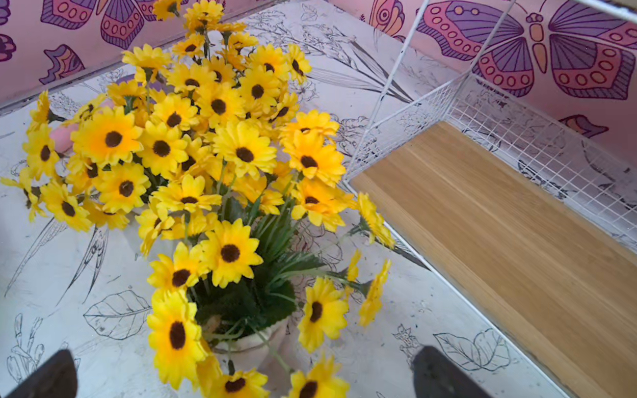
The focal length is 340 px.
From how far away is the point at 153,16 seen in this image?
1.802ft

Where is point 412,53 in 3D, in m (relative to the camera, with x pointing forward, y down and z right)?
(0.644, -0.243, 0.159)

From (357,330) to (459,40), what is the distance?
20.75 inches

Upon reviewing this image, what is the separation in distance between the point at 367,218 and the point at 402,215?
0.178 m

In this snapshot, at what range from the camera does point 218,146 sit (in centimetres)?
18.7

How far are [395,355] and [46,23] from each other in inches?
22.95

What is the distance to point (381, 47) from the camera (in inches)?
25.16

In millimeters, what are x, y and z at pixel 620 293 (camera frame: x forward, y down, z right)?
(410, 83, 282)

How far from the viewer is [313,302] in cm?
20.4

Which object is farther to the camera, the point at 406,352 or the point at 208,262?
the point at 406,352

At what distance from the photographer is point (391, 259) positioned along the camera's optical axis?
38.0cm

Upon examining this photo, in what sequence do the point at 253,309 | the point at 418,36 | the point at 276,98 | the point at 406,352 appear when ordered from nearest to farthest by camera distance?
1. the point at 253,309
2. the point at 276,98
3. the point at 406,352
4. the point at 418,36

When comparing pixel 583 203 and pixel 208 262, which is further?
pixel 583 203

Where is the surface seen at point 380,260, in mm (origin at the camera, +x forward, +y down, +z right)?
(376, 57, 58)

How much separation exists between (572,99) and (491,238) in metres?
0.322

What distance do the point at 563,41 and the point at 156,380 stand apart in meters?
0.662

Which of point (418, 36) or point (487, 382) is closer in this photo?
point (487, 382)

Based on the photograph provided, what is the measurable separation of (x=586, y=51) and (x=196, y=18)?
546mm

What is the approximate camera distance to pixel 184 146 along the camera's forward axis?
218 mm

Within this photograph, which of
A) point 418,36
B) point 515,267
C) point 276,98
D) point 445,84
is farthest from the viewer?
point 418,36

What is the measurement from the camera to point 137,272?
29.9 centimetres

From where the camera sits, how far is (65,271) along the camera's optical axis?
0.280 metres

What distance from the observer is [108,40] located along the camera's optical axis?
0.503 meters
